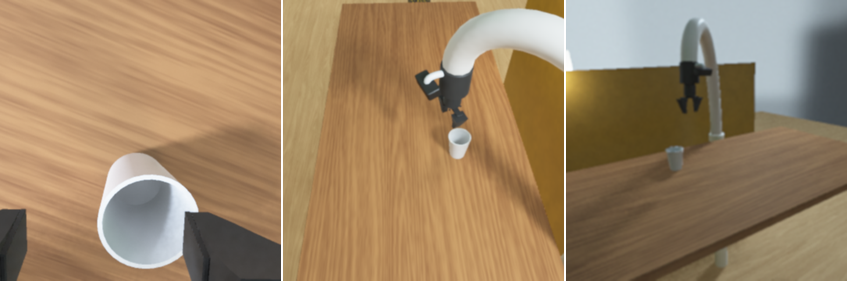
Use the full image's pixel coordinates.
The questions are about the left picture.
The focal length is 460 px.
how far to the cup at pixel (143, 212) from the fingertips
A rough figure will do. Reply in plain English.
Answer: Straight-line range from the fingertips to the cup at pixel (143, 212): 24 centimeters.
